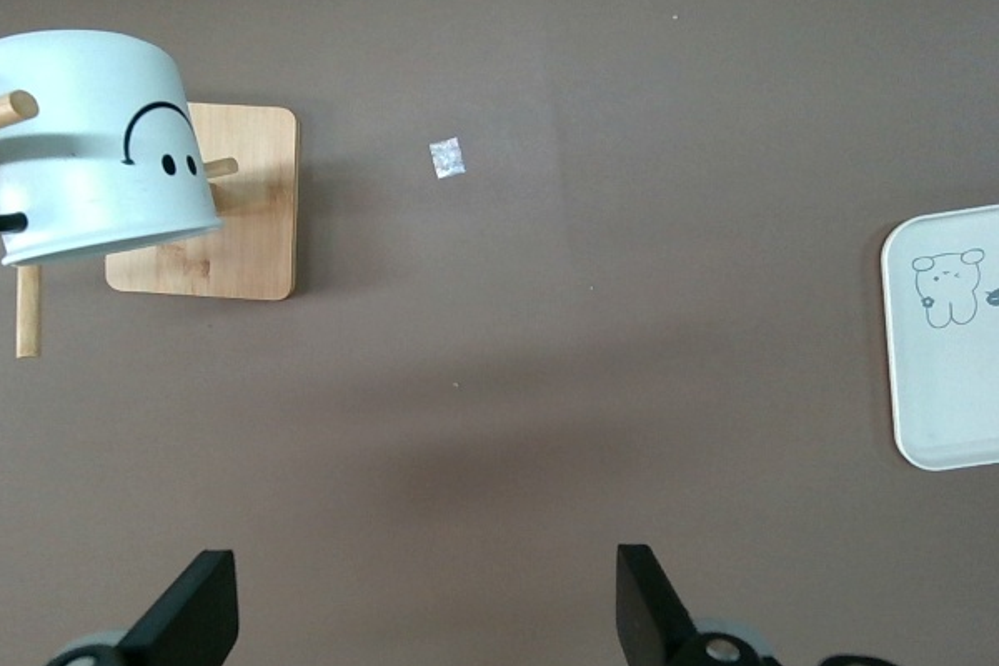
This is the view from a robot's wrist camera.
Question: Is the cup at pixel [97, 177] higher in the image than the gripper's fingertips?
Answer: Yes.

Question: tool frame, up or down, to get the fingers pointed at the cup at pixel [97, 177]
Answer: Move up.

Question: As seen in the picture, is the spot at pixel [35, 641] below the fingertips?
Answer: Yes.

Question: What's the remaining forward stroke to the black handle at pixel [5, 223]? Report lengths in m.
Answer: Approx. 0.102 m.

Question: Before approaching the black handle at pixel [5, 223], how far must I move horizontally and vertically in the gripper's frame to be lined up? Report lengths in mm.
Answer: It's 178 mm left and 92 mm up.

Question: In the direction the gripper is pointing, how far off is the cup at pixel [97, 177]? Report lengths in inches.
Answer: Roughly 4.4 in.

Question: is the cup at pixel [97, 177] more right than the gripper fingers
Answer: No.

